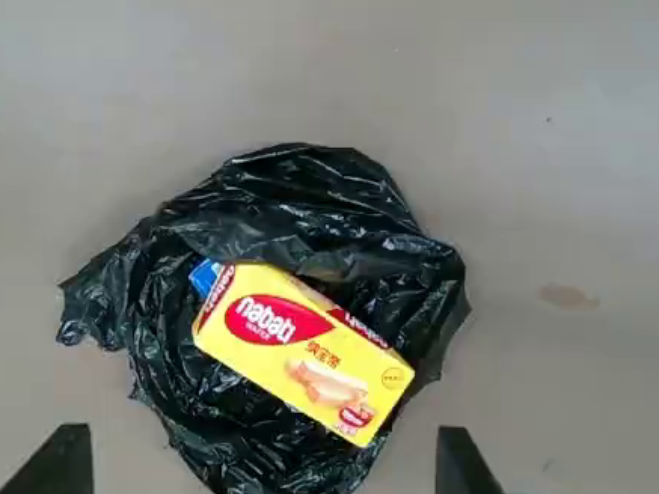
Report the depth value at the yellow snack packet located at (303, 350). Use cm. Format: JSON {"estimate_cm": 55.0}
distance left right from fingers to the yellow snack packet located at (303, 350)? Use cm. Format: JSON Count right as positive. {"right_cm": 0.7}
